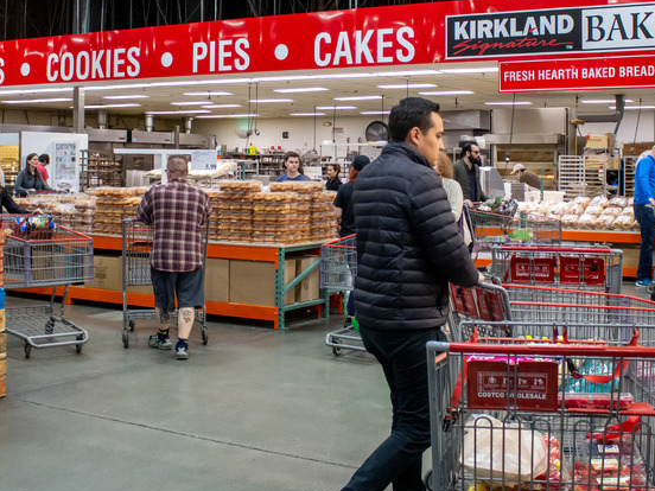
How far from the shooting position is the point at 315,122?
24784 millimetres

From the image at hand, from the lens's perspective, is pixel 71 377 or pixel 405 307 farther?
pixel 71 377

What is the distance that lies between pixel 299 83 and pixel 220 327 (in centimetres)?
763

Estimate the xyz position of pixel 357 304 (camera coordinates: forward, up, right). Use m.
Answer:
(3.17, -0.22, 0.11)

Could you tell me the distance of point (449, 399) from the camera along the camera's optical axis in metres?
2.72

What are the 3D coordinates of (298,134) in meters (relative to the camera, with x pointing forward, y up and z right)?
(25.65, 3.38, -0.89)

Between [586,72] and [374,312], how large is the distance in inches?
310

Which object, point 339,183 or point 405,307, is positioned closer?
point 405,307

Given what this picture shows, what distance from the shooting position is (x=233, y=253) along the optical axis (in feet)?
26.6

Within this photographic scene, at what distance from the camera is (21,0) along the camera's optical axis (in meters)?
23.3

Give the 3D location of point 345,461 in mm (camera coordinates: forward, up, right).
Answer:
(4228, -1084, 91)

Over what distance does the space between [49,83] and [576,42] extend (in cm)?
880

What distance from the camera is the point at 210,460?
4.20m

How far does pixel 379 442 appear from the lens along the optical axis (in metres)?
4.52

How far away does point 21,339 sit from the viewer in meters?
7.12

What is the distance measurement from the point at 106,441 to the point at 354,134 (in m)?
20.3

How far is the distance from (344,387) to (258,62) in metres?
7.24

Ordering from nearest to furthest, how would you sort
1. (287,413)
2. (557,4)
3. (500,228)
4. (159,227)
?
(287,413) < (159,227) < (500,228) < (557,4)

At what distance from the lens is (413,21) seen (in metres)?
10.8

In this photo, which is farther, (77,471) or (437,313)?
(77,471)

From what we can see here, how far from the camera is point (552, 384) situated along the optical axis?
2499mm

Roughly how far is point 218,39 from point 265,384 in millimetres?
7641

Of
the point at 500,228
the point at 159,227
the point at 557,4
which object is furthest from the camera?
the point at 557,4
